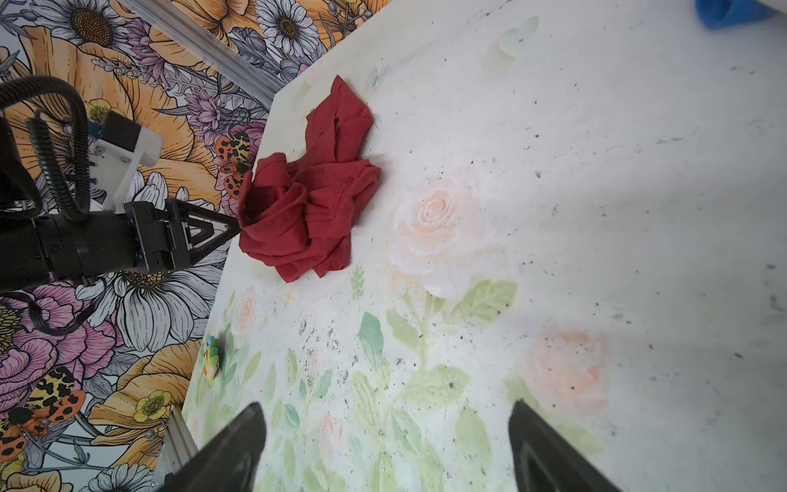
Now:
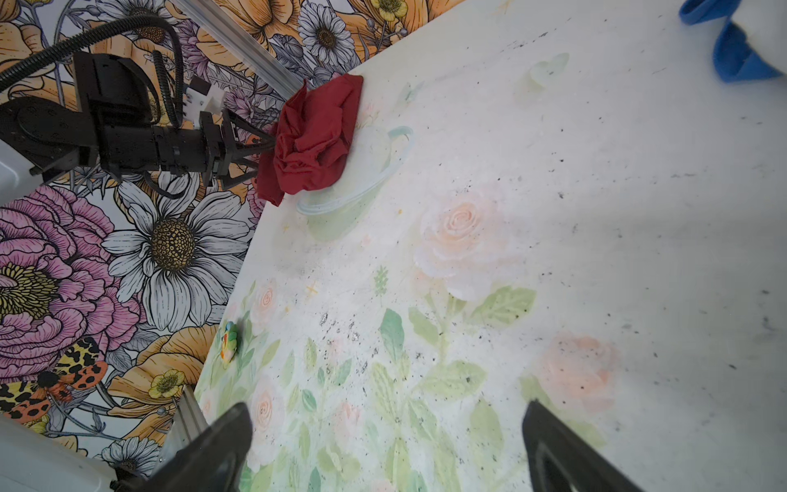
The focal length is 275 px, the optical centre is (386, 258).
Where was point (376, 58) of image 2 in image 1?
[341, 45]
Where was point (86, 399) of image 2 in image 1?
[65, 431]
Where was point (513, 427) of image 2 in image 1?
[501, 436]
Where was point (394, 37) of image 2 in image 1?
[358, 20]
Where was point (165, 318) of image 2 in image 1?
[144, 338]
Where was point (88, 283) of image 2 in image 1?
[54, 310]
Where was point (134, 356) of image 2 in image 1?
[114, 381]
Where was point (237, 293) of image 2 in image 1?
[217, 306]
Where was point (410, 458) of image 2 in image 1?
[396, 474]
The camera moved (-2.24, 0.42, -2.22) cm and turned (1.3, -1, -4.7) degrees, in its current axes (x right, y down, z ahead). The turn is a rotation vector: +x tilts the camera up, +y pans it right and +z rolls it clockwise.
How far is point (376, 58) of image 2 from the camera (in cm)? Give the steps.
Same point in image 1: (341, 45)
Lens distortion: small, but non-square pixels can throw off triangulation
Depth ~ 51.7 cm
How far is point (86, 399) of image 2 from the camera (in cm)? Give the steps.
Same point in image 1: (65, 431)
Lens distortion: small, but non-square pixels can throw off triangulation
Depth ~ 51.5 cm
